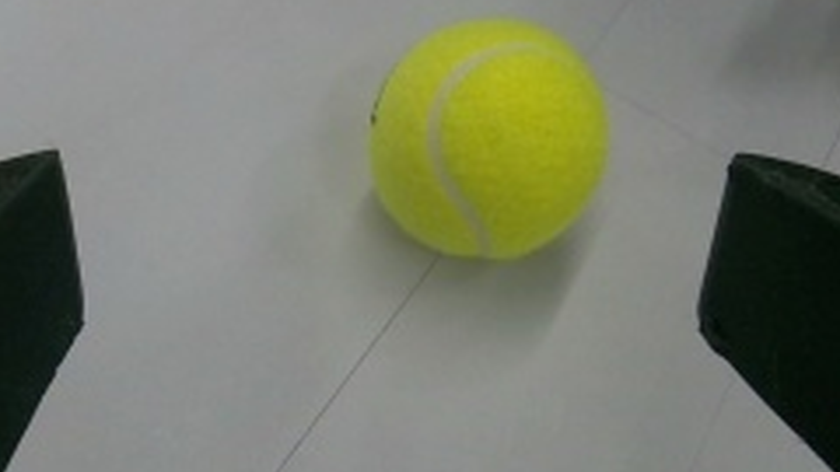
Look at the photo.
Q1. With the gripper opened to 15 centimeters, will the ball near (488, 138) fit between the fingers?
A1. Yes

